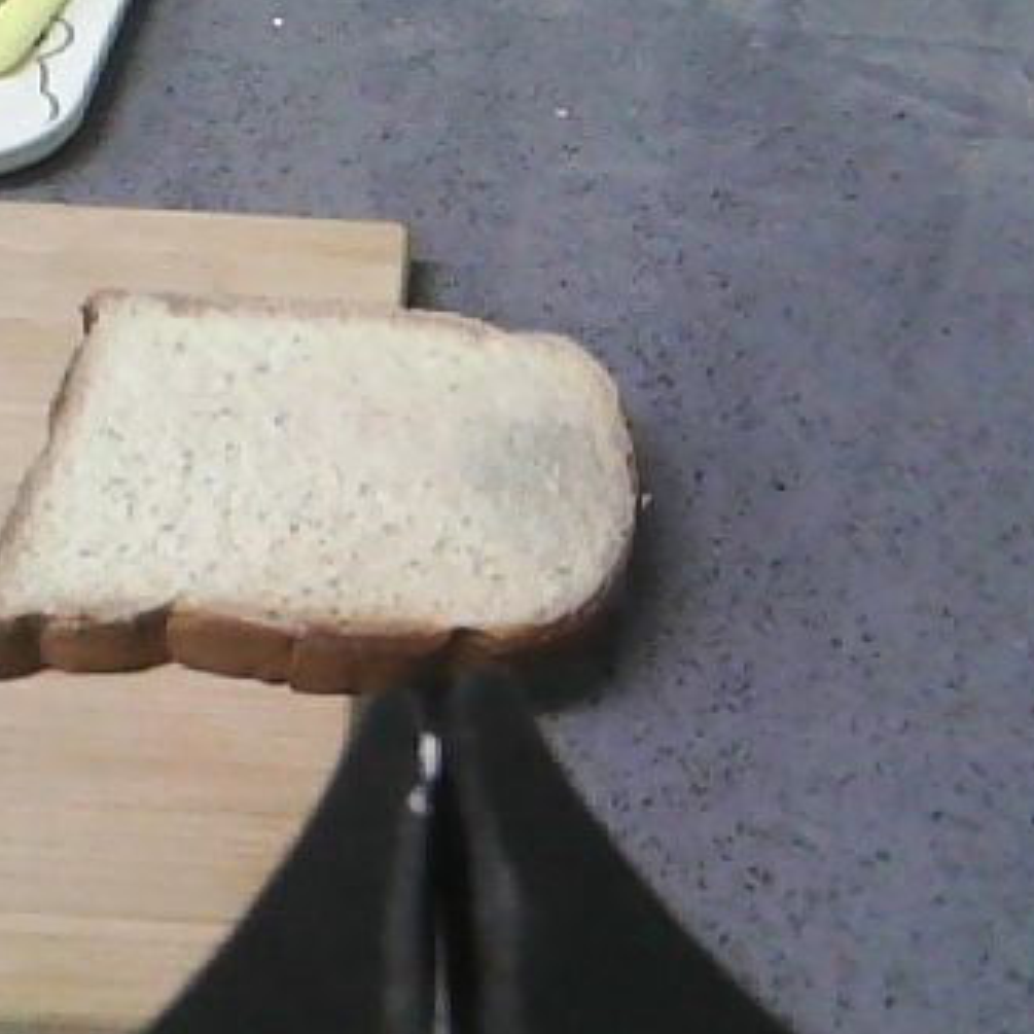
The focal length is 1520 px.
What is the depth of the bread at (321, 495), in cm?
33.7
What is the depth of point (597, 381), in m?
0.369
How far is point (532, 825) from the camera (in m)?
0.089
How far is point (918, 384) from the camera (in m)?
0.419
